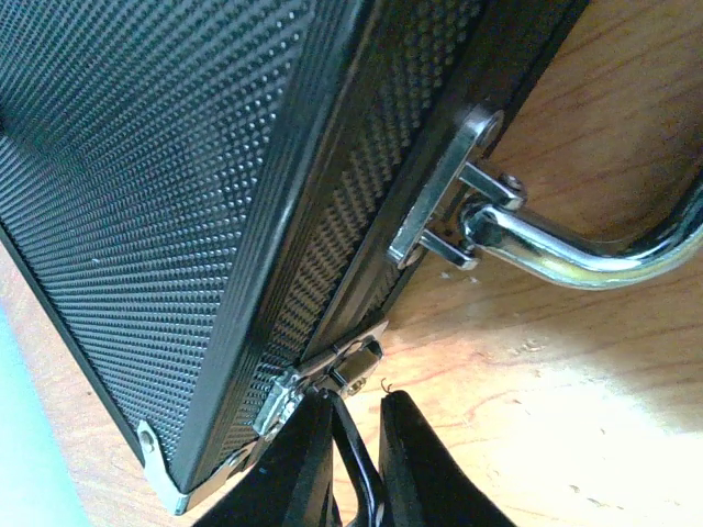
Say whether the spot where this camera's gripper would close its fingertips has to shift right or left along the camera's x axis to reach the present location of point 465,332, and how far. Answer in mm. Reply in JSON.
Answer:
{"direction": "right", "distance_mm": 27}

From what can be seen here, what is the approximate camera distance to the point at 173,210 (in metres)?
0.08

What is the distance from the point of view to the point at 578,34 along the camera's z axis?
77mm

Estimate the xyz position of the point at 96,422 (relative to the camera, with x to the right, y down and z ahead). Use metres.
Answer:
(-0.211, 0.132, 0.351)

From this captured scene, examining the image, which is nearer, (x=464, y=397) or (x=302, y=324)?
(x=302, y=324)

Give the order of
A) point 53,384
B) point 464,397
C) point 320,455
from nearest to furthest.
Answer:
1. point 320,455
2. point 464,397
3. point 53,384

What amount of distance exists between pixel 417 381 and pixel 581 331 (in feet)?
0.16

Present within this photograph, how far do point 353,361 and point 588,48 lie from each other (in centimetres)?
8.0

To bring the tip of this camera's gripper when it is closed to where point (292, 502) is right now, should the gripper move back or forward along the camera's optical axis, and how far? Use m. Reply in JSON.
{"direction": "back", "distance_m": 0.043}

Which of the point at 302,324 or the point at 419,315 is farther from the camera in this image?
the point at 419,315

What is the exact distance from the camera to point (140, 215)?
89 millimetres

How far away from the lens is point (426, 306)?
11.3 centimetres

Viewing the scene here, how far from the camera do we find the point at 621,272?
6.8cm

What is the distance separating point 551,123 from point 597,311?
39 mm

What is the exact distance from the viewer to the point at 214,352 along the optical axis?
0.08m

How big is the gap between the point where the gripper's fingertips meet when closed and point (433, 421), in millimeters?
37

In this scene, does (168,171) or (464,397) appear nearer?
(168,171)

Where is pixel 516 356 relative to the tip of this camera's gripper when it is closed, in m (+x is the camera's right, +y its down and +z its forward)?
(0.038, -0.012, 0.006)

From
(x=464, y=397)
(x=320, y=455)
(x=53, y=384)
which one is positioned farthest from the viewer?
(x=53, y=384)

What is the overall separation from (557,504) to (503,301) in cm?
5.3

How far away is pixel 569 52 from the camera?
7.8cm

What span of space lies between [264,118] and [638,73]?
64 mm

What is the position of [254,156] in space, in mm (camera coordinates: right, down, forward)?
(-14, -15, 60)

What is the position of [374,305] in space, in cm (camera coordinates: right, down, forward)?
(0.5, 1.0, 10.4)

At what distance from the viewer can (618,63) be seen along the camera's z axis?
0.07 metres

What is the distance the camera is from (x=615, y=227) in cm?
8.1
